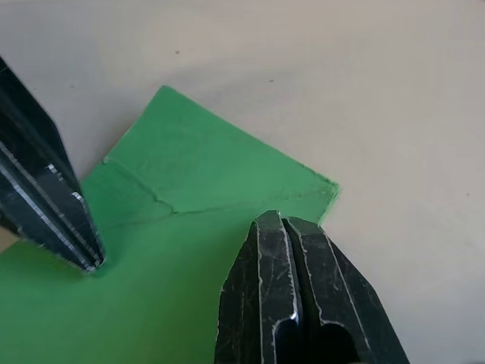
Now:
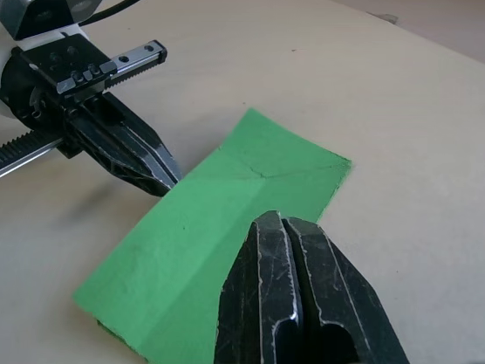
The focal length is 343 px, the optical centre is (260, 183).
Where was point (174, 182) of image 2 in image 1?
moved
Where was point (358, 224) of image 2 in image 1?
hidden
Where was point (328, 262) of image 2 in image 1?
on the gripper
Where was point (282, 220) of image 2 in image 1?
on the gripper
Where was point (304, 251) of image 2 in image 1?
on the gripper
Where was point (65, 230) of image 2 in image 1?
out of view
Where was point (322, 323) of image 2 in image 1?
on the gripper
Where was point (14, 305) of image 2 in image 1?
out of view
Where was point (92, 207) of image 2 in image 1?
out of view
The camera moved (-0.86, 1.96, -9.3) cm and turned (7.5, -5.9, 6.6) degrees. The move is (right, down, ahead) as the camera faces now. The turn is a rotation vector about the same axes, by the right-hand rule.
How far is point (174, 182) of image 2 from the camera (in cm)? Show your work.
Match in image 1: it moved, so can't triangulate
Depth ~ 18.0 cm
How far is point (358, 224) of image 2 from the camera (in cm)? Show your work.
Match in image 1: hidden, so can't triangulate
Depth ~ 16.1 cm
